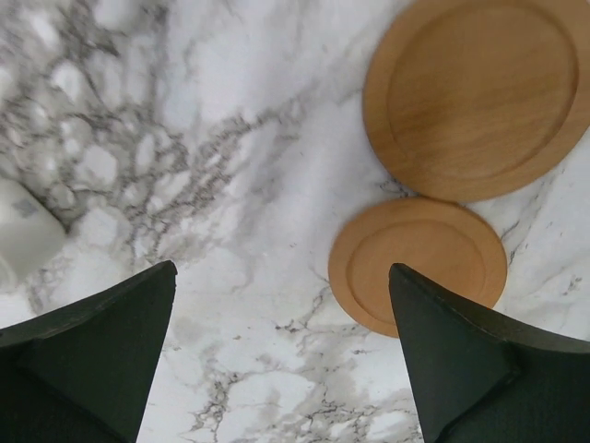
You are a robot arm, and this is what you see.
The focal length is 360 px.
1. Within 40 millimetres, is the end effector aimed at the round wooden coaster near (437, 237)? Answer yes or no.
No
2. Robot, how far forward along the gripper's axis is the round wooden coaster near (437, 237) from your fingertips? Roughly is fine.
3 centimetres ahead.
